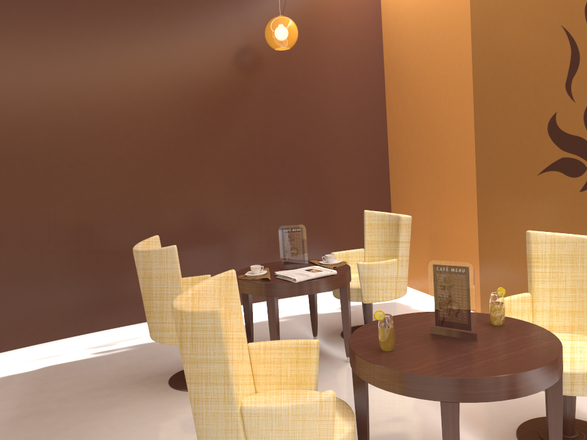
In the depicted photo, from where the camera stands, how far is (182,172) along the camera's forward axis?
17.2 feet

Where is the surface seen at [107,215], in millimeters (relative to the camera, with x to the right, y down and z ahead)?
(-1656, -37, 4969)

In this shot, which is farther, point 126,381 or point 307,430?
point 126,381

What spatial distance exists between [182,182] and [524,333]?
361cm

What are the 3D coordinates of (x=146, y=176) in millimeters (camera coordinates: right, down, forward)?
(-1351, -395, 5111)

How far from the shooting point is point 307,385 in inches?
98.7

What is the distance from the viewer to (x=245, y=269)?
436 cm

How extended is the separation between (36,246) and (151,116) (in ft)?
4.97

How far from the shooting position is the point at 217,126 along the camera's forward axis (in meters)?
5.37

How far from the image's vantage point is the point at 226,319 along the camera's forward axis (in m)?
1.85

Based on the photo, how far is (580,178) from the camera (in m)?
3.58

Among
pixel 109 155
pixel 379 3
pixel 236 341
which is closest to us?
pixel 236 341

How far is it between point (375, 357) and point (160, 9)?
4.07 metres

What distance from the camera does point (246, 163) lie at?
18.1 ft

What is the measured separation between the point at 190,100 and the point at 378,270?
2409mm

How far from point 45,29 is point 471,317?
4.13 meters

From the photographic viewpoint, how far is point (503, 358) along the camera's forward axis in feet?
7.02

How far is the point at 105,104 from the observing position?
16.1ft

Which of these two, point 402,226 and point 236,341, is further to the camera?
point 402,226

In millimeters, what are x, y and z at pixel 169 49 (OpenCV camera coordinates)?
(-1143, -1570, 5137)

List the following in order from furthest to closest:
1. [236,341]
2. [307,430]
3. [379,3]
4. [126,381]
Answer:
[379,3] > [126,381] > [236,341] > [307,430]

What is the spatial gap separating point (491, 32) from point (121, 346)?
13.0 feet

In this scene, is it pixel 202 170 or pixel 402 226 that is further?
pixel 202 170
